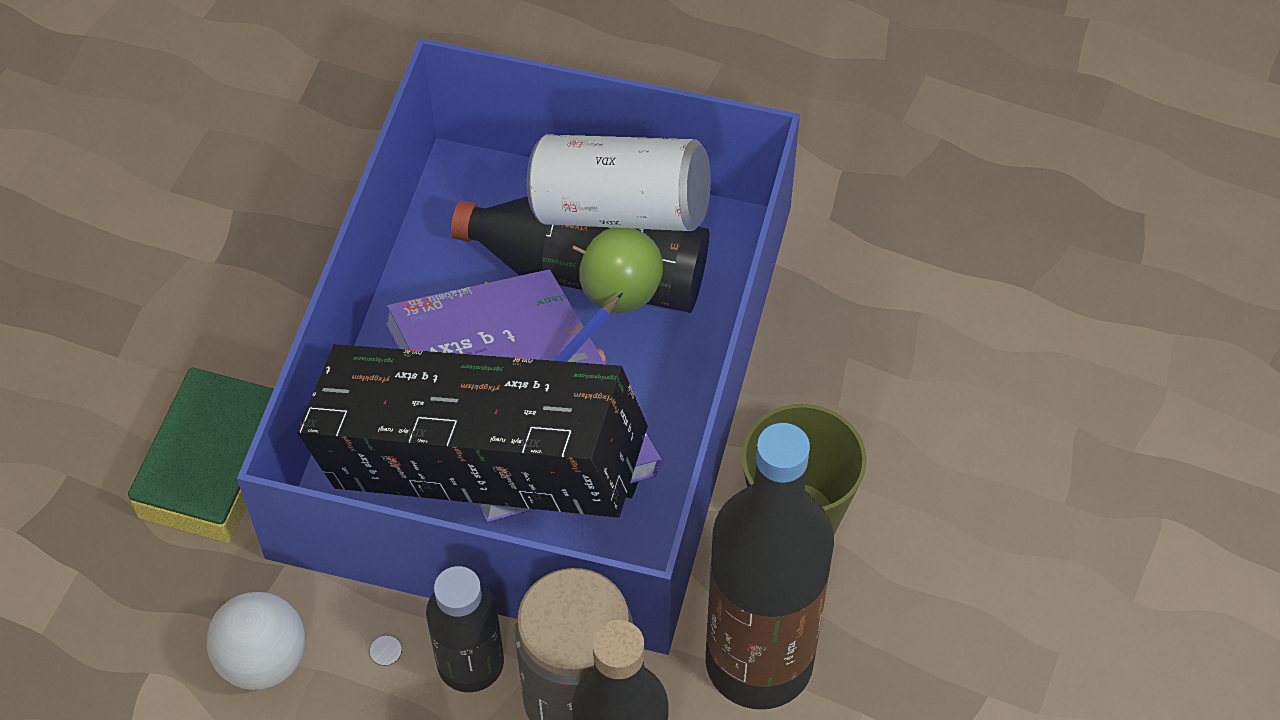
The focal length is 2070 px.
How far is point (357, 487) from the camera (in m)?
1.43
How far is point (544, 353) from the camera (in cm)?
149.8
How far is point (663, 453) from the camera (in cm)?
153.1
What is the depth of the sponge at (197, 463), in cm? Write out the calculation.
True size ≈ 12.0 cm
Edge pixels: (179, 529), (222, 375)
Size in pixels = √((222 - 179)² + (529 - 375)²) = 160 px
Depth = focal length × true size / size in pixels = 2070 × 12.0 / 160 = 155.2 cm
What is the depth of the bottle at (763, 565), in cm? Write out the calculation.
True size ≈ 7.3 cm
Edge pixels: (711, 562), (829, 569)
Size in pixels = √((829 - 711)² + (569 - 562)²) = 118 px
Depth = focal length × true size / size in pixels = 2070 × 7.3 / 118 = 128.1 cm
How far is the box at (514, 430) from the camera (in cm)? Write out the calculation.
True size ≈ 22.7 cm
Edge pixels: (306, 410), (641, 443)
Size in pixels = √((641 - 306)² + (443 - 410)²) = 337 px
Depth = focal length × true size / size in pixels = 2070 × 22.7 / 337 = 139.4 cm
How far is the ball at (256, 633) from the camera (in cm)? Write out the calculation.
True size ≈ 6.5 cm
Edge pixels: (256, 592), (256, 689)
Size in pixels = 689 - 592 = 97 px
Depth = focal length × true size / size in pixels = 2070 × 6.5 / 97 = 138.7 cm
